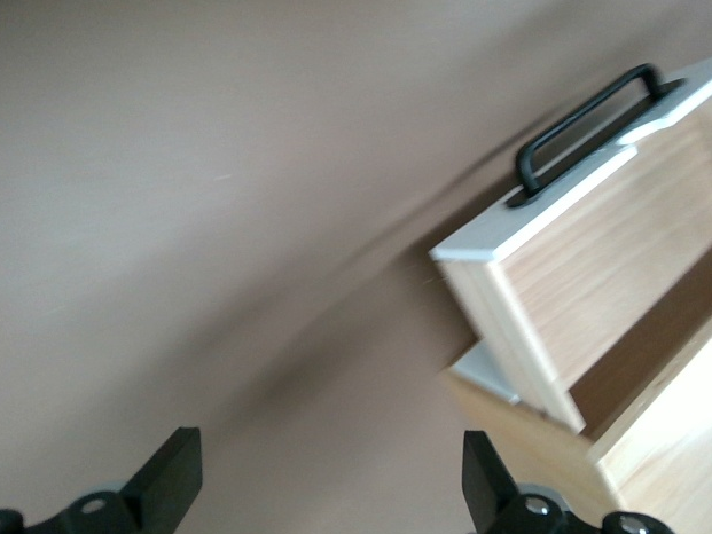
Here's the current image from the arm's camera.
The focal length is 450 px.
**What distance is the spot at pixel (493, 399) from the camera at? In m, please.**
0.409 m

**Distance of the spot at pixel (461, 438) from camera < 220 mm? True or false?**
false

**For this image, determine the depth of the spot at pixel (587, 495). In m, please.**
0.346 m

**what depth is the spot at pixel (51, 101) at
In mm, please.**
339 mm

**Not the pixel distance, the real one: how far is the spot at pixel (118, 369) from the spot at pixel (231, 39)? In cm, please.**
29.5 cm

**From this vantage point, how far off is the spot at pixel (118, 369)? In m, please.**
0.370 m

